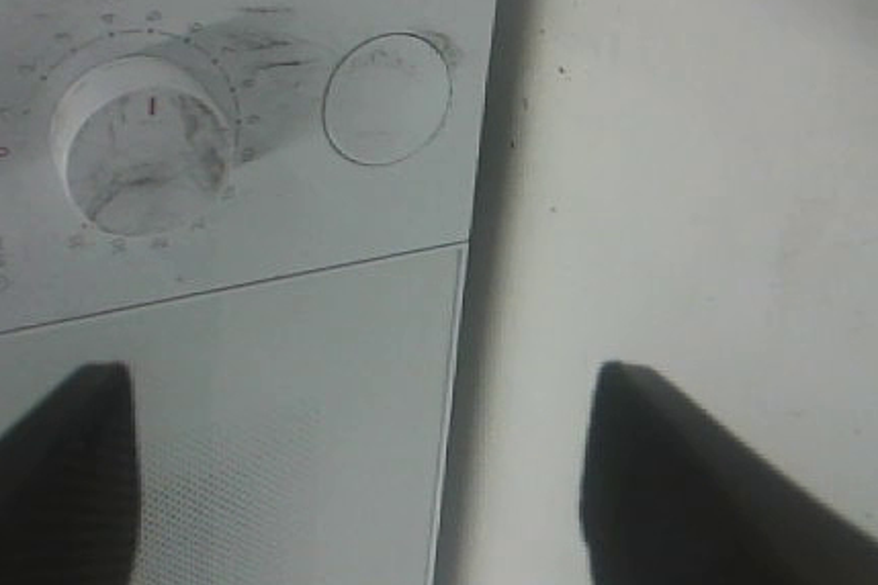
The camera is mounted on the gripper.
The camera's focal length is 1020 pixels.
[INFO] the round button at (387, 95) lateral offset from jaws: Right by 1.0 centimeters
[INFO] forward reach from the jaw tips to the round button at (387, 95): 14.3 centimeters
